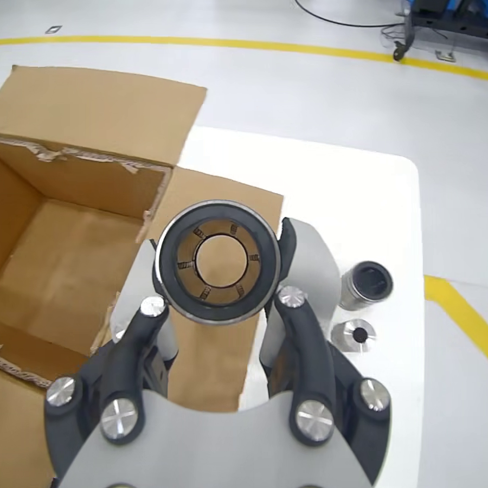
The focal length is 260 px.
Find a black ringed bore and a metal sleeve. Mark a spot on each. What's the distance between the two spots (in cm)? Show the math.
Black ringed bore: pixel (219, 300), depth ≈ 10.0 cm
Metal sleeve: pixel (175, 259), depth ≈ 10.2 cm
Gap in the image plane ≈ 2.3 cm
Depth gap = 10.2 − 10.0 = 0.2 cm
Distance = √(gap in the image plane² + depth gap²) = √(2.3² + 0.2²) = 2.3 cm
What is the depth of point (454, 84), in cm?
140.6
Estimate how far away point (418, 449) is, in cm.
28.7
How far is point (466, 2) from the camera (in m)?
1.267
